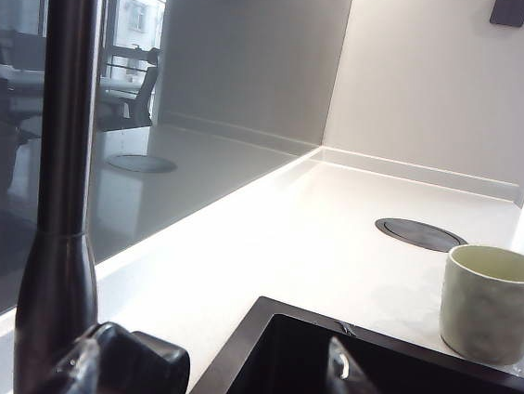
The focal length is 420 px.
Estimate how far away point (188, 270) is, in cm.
51.8
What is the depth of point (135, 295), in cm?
43.6
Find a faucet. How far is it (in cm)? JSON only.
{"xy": [74, 362], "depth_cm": 8.6}
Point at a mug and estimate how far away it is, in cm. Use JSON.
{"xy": [491, 302], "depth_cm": 39.9}
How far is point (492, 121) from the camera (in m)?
1.148
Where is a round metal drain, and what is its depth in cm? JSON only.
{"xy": [413, 232], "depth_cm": 79.3}
